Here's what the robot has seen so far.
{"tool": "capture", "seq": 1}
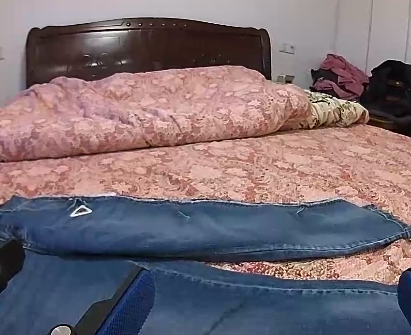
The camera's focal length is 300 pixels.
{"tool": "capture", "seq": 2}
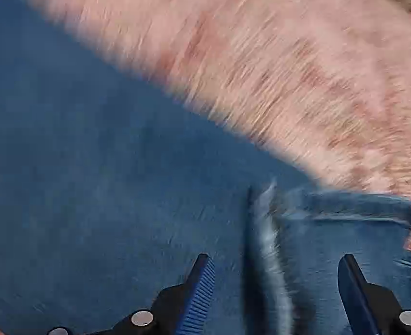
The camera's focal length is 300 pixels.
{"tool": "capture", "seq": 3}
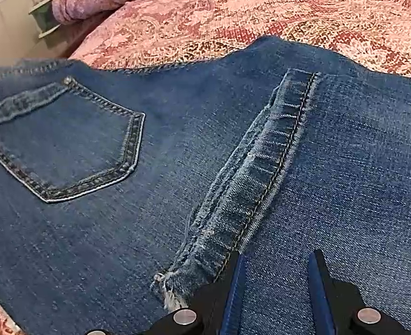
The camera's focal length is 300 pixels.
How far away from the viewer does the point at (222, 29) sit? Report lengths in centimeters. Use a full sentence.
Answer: From the lens, the point at (222, 29) is about 31.8 centimeters away.
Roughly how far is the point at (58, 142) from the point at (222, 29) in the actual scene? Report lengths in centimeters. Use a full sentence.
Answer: distance from the point at (58, 142) to the point at (222, 29) is roughly 22.0 centimeters
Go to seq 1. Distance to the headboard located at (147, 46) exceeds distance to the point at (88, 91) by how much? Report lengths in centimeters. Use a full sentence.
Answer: The headboard located at (147, 46) is farther from the camera than the point at (88, 91) by 58.3 centimeters.
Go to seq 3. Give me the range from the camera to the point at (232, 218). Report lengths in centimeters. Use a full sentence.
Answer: The distance from the camera to the point at (232, 218) comes out to 12.5 centimeters.
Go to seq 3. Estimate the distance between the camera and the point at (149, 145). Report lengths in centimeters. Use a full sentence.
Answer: In camera coordinates, the point at (149, 145) has a depth of 17.9 centimeters.
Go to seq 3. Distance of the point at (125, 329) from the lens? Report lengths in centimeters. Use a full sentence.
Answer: The z-distance from the camera to the point at (125, 329) is 10.6 centimeters.
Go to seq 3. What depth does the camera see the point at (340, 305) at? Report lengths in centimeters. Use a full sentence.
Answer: From the lens, the point at (340, 305) is about 7.3 centimeters away.
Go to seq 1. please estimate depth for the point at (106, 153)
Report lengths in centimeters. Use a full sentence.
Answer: From where the picture was taken, the point at (106, 153) is about 91.5 centimeters away.
